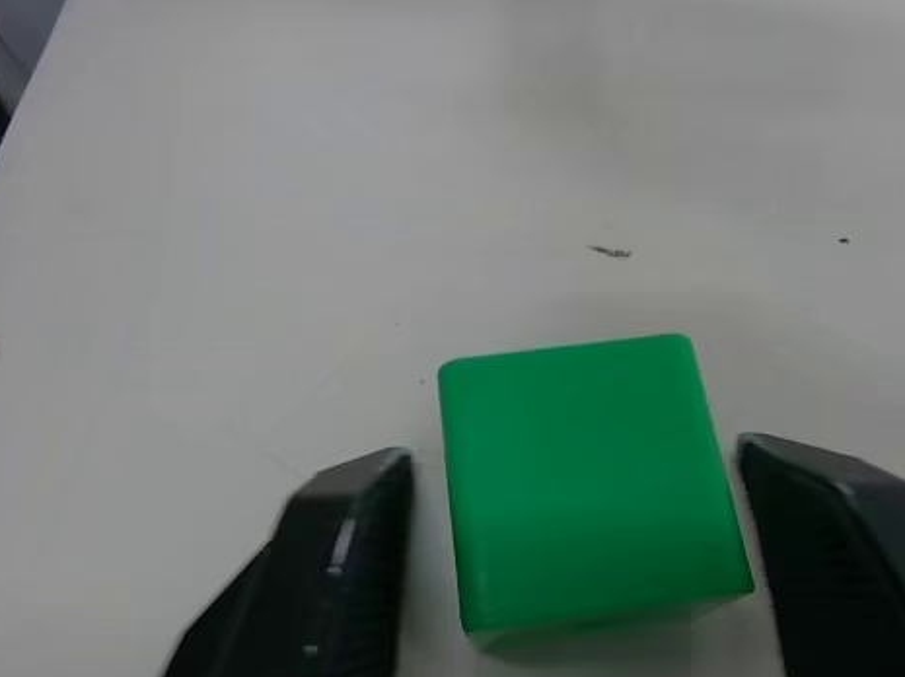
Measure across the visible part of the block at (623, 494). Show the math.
Physical size: about 3.0 cm
Edges: (451, 515), (728, 482)
Size in pixels = sqrt((728 - 451)^2 + (515 - 482)^2) = 279 px
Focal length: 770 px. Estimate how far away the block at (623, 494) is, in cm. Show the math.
Distance = focal length * physical size / size in pixels = 770 * 3.0 / 279 = 8.3 cm
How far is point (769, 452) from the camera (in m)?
0.095
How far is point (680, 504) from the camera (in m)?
0.081
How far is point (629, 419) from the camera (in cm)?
8.6
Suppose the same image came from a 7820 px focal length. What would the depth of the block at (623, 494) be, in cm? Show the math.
Distance = focal length * physical size / size in pixels = 7820 * 3.0 / 279 = 84.1 cm
